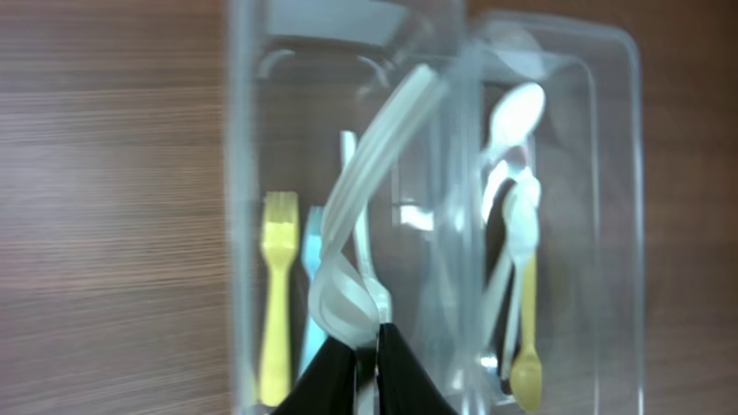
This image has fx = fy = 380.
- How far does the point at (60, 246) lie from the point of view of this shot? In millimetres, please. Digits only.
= 248
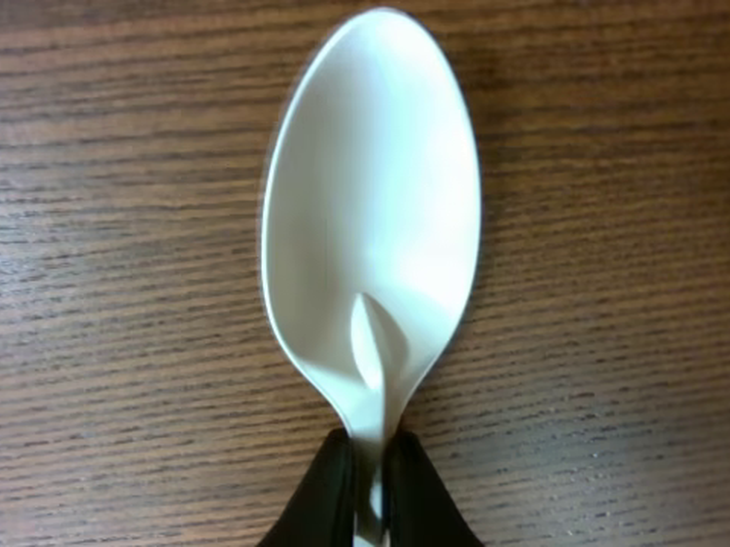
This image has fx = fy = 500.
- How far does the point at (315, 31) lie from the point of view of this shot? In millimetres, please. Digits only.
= 86
